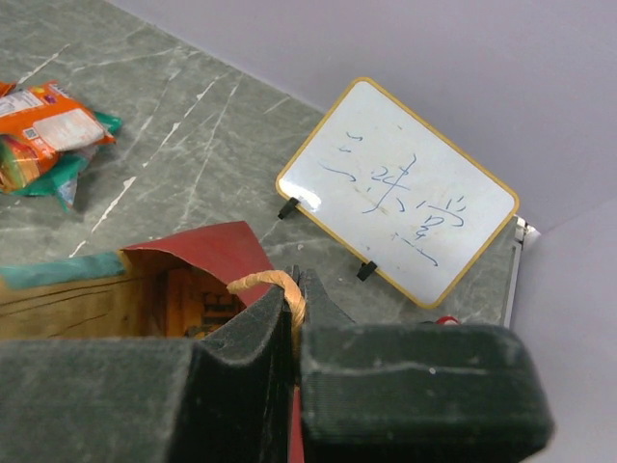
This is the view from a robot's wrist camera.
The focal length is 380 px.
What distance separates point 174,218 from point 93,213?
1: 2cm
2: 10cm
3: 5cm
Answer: 2: 10cm
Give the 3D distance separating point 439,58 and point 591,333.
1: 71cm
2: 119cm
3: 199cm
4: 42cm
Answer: 4: 42cm
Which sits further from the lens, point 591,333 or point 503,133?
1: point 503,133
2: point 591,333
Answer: 1: point 503,133
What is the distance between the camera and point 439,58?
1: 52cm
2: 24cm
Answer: 1: 52cm
